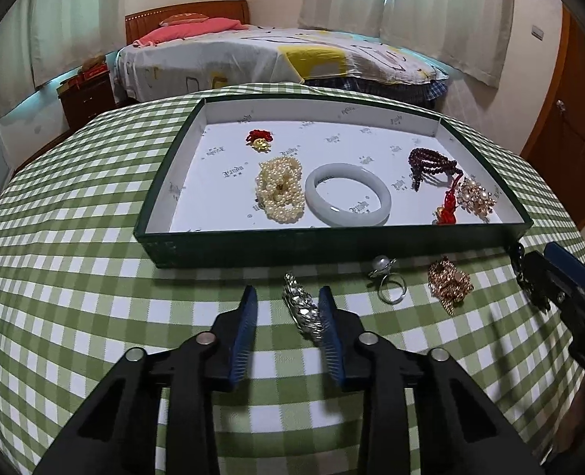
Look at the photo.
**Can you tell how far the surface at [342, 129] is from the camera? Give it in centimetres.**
26.6 centimetres

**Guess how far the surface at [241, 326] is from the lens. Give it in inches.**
3.4 inches

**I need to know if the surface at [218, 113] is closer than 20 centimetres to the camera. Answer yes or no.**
no

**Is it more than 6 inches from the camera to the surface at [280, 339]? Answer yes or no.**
no

